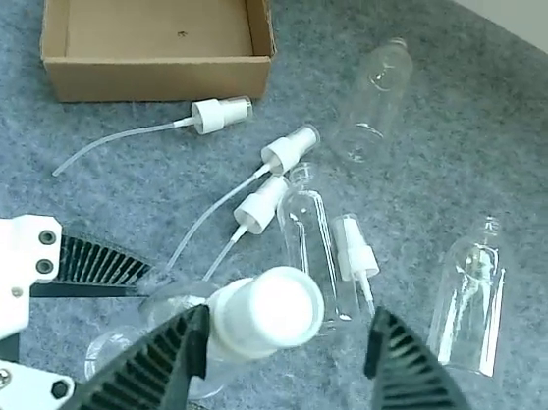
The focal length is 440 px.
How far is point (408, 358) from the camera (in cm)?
10.2
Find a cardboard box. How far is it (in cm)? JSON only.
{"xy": [156, 77], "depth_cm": 30.5}
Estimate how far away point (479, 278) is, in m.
0.271
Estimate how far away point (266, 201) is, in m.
0.287
